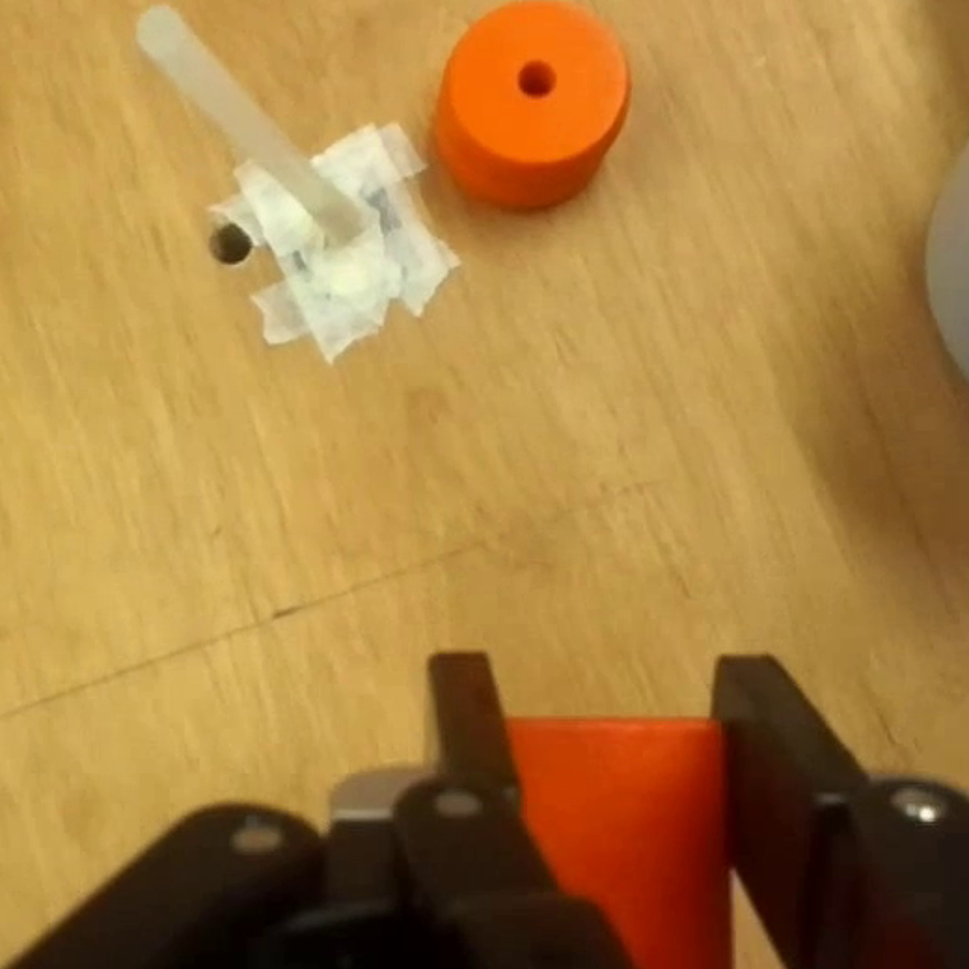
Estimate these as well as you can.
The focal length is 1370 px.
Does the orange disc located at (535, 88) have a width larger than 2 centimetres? Yes
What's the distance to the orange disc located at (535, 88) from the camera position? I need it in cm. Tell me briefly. Roughly 27.7 centimetres from the viewpoint.
